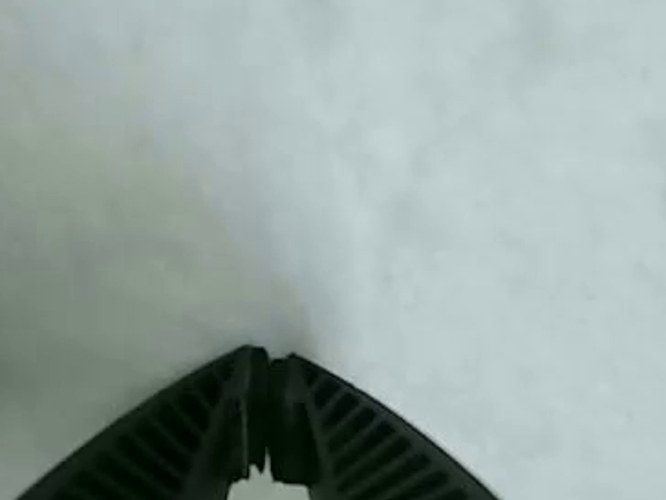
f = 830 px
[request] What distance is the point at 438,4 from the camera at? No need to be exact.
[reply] 0.10 m.
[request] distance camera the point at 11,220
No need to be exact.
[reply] 0.11 m.
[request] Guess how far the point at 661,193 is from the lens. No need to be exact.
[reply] 0.11 m.
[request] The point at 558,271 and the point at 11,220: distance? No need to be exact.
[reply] 0.07 m.
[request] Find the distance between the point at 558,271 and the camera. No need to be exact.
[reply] 0.11 m.
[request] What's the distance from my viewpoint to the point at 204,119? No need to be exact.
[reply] 0.10 m.
